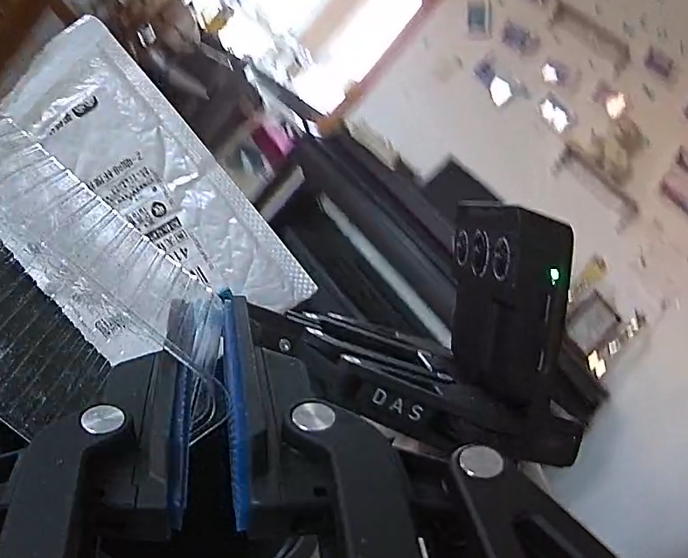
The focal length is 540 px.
Length of the straight line joining pixel (651,196) and pixel (532,100) (m)? 0.60
Let me know the depth of pixel (595,146). In m, please. 1.76
checking depth order, pixel (523,5) or pixel (651,196) nearer the camera? pixel (651,196)
Can you tell how much farther the camera is from pixel (209,93) than from pixel (529,35) (m)? 1.14
How far off is pixel (595,146) from pixel (523,5) (m)? 0.68
